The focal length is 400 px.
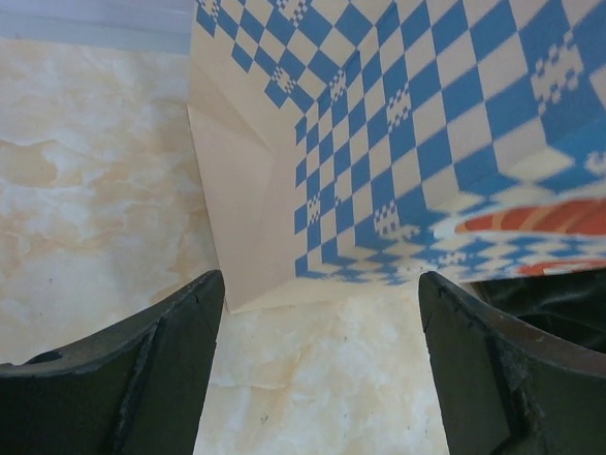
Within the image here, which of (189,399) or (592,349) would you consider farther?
(592,349)

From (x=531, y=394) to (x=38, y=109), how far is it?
27.1cm

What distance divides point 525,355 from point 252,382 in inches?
8.27

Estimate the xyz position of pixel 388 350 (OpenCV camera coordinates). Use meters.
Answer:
(0.071, 0.101, 0.329)

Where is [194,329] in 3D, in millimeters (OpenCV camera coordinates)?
(-31, 29, 117)

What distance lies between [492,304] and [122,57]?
0.399 meters

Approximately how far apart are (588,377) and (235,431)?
8.89 inches

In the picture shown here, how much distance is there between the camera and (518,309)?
397 mm

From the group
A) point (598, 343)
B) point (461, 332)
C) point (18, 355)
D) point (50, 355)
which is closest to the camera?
point (50, 355)

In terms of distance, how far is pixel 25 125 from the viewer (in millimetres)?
228

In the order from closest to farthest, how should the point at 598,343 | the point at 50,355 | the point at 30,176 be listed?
the point at 50,355 < the point at 30,176 < the point at 598,343

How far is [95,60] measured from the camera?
0.264 m

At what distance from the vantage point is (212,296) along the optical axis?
13.6 centimetres

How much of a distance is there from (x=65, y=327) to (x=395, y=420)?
240 mm

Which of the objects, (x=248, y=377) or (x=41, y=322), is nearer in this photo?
(x=41, y=322)

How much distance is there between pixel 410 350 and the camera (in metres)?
0.343

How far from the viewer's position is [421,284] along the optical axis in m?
0.144

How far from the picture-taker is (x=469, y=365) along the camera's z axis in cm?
9.7

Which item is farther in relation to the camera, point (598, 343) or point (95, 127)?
point (598, 343)

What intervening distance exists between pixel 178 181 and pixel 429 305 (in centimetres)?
19.4

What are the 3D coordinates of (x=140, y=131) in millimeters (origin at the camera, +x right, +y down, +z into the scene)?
(-105, -62, 266)

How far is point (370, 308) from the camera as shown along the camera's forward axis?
1.088ft

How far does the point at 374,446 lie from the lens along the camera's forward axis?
0.290m
